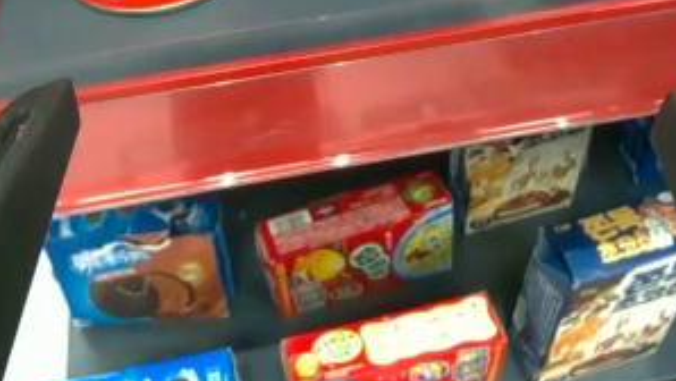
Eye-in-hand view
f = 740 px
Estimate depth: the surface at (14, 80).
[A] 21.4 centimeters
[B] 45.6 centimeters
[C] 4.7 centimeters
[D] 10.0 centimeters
A
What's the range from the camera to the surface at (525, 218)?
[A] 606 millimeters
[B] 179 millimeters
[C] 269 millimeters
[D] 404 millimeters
A
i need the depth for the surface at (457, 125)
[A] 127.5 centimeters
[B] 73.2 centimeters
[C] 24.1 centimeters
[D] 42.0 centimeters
C
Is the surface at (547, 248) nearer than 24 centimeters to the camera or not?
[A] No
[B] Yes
A
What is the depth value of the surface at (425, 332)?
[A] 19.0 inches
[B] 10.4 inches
A
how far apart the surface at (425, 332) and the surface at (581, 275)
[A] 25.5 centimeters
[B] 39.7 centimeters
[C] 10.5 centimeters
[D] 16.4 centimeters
C
